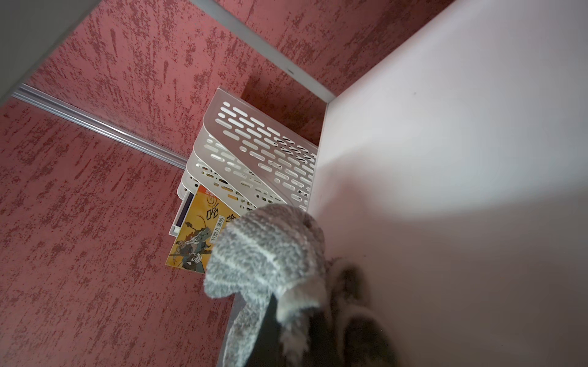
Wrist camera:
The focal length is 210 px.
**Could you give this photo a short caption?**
A fuzzy grey item is close to the camera, with a perforated white organizer beside a mottled red wall.

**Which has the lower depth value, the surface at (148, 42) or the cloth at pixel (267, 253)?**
cloth at pixel (267, 253)

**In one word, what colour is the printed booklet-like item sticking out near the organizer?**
Yellow

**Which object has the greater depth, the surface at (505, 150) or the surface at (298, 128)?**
surface at (298, 128)

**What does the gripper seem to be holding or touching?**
A fuzzy grey cloth-like item

